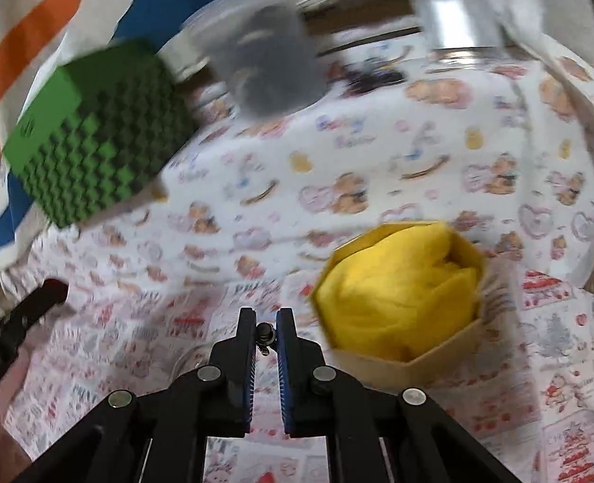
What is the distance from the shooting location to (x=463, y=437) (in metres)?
0.050

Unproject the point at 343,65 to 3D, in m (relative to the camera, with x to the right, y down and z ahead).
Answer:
(0.050, -0.173, 0.247)

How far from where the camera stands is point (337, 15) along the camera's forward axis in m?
0.246

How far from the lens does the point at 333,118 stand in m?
0.185

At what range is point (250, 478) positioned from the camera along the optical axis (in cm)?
14.4

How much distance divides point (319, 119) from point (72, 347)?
0.446m

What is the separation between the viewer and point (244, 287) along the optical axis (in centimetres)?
29.5

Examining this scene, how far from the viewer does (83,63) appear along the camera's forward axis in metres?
0.152

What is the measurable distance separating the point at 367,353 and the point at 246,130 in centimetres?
18.3

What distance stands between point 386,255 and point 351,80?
0.457ft

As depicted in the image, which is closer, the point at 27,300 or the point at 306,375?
the point at 306,375

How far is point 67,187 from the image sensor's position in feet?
0.714

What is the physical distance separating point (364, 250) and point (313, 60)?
0.522 feet

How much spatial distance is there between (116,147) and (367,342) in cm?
23.1

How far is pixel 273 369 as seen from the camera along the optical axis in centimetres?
21.4

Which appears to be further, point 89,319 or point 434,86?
point 89,319

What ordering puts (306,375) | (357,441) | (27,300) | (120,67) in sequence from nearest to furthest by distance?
(357,441), (306,375), (27,300), (120,67)

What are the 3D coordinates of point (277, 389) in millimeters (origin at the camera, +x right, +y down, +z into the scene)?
(-13, 111, 198)

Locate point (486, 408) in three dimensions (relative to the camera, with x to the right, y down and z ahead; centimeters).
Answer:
(12.1, 10.2, 13.0)

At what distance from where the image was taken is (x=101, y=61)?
0.171 metres

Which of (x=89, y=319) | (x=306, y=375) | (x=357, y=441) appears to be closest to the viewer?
(x=357, y=441)

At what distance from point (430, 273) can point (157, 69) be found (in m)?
0.323

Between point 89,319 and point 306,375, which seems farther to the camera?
point 89,319
